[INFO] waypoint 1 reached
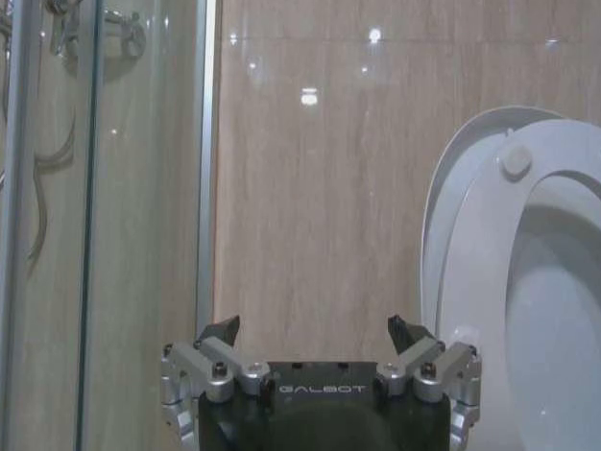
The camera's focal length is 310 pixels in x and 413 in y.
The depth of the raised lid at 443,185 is 456 millimetres.
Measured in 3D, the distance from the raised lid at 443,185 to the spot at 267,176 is 401 millimetres.
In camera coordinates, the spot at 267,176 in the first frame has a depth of 731 millimetres.
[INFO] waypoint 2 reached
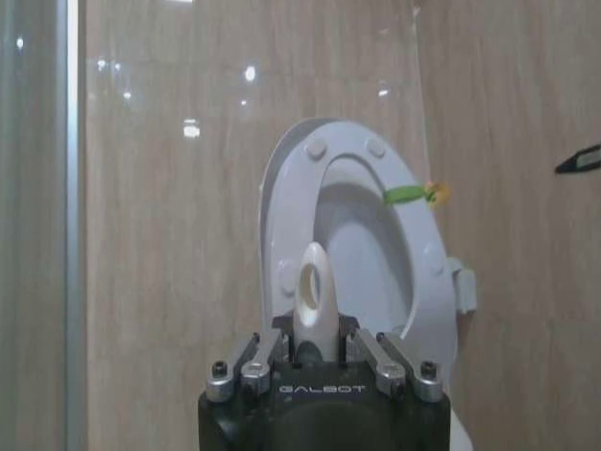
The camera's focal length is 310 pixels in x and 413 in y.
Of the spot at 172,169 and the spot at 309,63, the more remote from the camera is the spot at 309,63.
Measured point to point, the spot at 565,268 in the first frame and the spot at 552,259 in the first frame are 20 millimetres apart.
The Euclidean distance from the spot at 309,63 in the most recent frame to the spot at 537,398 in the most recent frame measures 935 millimetres.
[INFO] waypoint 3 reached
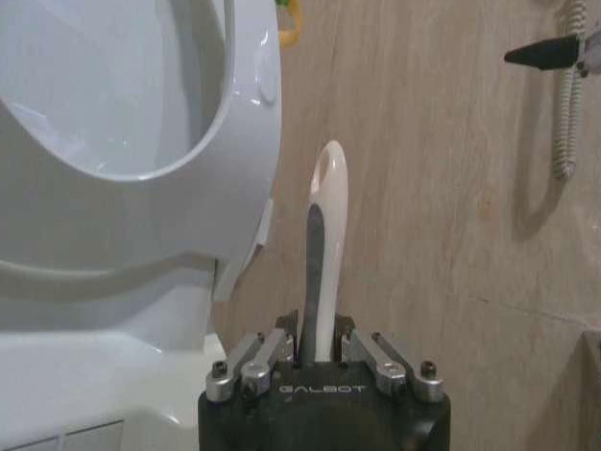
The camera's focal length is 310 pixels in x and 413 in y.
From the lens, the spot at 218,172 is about 313 millimetres away.
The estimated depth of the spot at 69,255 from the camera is 246 millimetres.
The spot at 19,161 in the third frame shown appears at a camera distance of 199 millimetres.
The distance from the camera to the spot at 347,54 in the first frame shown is 752 millimetres.
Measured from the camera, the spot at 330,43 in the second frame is 1022 millimetres away.
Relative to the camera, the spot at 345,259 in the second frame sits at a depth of 681 millimetres.
